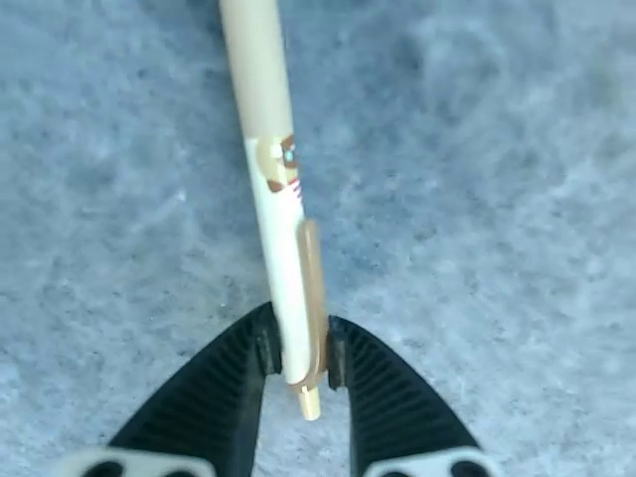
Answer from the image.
Operator: How far away does the spot at (455, 220) sit from the point where this was shot?
Robot: 4.6 inches.
Operator: Taking the pen @ (266, 170) as the reference, how far behind it is the spot at (456, 351) in depth?
Robot: Depth difference is 1.6 inches.
Operator: what is distance between the pen @ (266, 170) and the spot at (533, 77)
Robot: Estimated: 2.4 inches.
